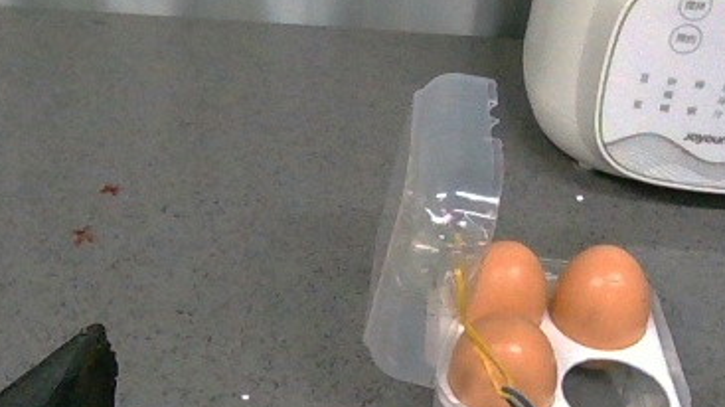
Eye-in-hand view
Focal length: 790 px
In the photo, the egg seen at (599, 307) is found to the right of the gripper.
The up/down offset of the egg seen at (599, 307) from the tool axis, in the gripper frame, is 13.3 cm down.
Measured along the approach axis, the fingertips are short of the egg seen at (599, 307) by 17.7 cm.
